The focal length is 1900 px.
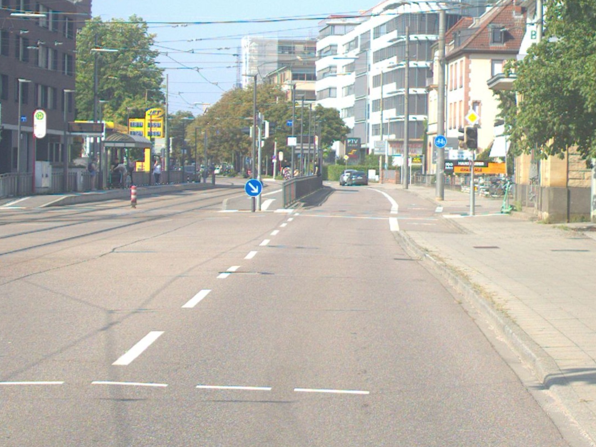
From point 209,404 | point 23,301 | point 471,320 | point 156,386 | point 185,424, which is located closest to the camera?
point 185,424

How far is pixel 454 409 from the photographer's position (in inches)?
484

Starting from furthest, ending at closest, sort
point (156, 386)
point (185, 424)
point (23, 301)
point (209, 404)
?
point (23, 301) → point (156, 386) → point (209, 404) → point (185, 424)

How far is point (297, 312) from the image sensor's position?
19942 mm

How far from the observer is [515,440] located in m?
10.9

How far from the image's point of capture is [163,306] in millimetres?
20388

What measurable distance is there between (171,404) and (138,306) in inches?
329

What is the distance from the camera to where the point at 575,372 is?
46.0 ft

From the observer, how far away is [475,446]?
1062 centimetres

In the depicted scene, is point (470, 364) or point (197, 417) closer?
point (197, 417)

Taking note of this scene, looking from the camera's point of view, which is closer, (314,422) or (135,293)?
(314,422)

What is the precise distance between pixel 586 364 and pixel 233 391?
9.94 feet

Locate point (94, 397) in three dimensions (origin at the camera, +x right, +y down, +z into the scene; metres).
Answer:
(-1.30, 1.10, 12.21)

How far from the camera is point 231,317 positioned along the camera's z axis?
18.3 meters

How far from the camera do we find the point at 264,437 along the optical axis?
1067 centimetres

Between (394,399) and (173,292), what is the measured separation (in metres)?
9.88

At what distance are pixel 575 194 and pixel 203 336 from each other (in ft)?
127

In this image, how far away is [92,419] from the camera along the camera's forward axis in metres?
11.2

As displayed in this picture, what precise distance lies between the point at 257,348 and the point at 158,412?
173 inches

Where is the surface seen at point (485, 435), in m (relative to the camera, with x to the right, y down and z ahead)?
(1.09, 1.23, 11.10)

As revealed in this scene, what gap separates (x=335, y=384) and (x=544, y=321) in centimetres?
530

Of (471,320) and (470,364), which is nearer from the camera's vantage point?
(470,364)

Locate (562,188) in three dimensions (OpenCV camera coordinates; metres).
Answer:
(7.83, -1.02, 56.20)
